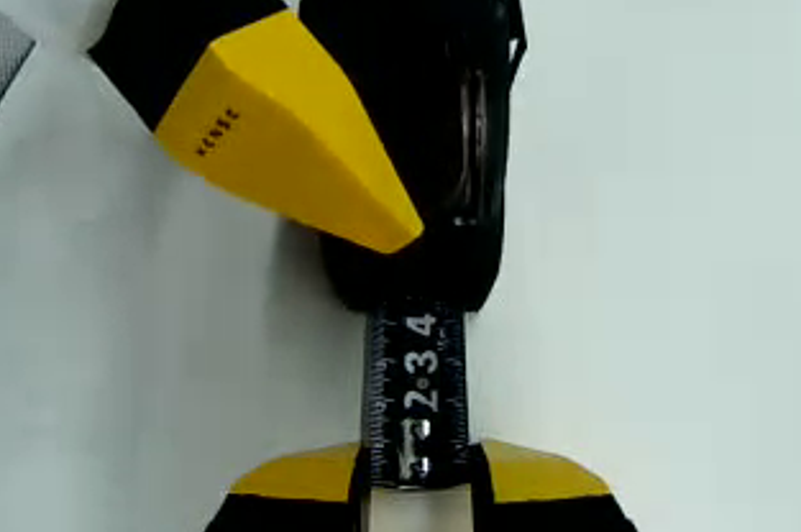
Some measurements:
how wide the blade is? The blade: about 0.9 inches.
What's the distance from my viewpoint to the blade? Looks like 4.7 inches.
